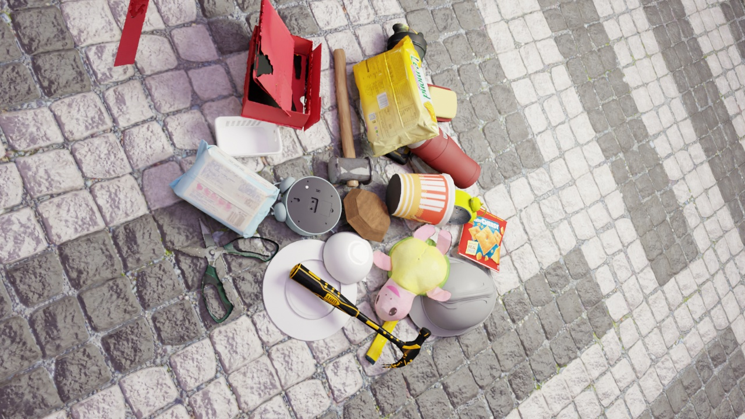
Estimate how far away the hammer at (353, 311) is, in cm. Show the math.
Edge pixels: (289, 276), (422, 345)
Physical size across the view ≈ 30.7 cm
Size in pixels = √((422 − 289)² + (345 − 276)²) = 150 px
Focal length ≈ 530 px
Depth = focal length × physical size / size in pixels = 530 × 30.7 / 150 = 108.5 cm
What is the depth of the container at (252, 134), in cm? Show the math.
Edge pixels: (215, 135), (280, 135)
Physical size across the view ≈ 13.2 cm
Size in pixels = 280 − 215 = 65 px
Depth = focal length × physical size / size in pixels = 530 × 13.2 / 65 = 107.6 cm
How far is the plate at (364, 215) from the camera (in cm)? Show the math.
Edge pixels: (366, 190), (366, 240)
Physical size across the view ≈ 10.9 cm
Size in pixels = 240 − 190 = 50 px
Depth = focal length × physical size / size in pixels = 530 × 10.9 / 50 = 115.5 cm
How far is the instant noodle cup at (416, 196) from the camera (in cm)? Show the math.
Edge pixels: (385, 199), (454, 199)
Physical size across the view ≈ 15.7 cm
Size in pixels = 454 − 385 = 69 px
Depth = focal length × physical size / size in pixels = 530 × 15.7 / 69 = 120.6 cm
